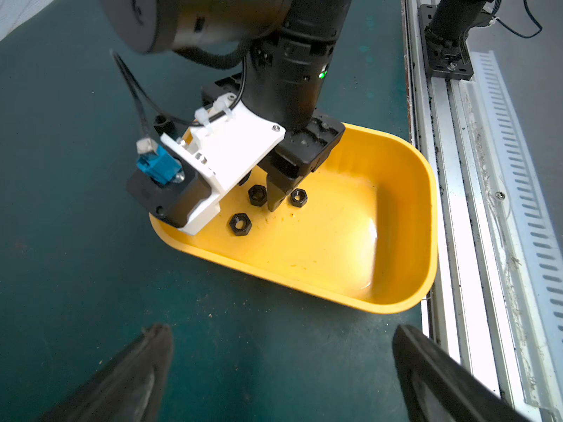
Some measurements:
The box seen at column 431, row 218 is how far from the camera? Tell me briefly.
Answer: 19 cm or so.
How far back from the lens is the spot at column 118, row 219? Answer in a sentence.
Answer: The depth is 27 cm.
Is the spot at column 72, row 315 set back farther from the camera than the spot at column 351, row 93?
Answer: No.
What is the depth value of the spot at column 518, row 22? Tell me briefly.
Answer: Roughly 43 cm from the viewpoint.
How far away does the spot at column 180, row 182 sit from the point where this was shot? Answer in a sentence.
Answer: I'd say 13 cm.
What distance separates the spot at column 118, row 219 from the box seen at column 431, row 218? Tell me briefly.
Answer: 31 cm or so.
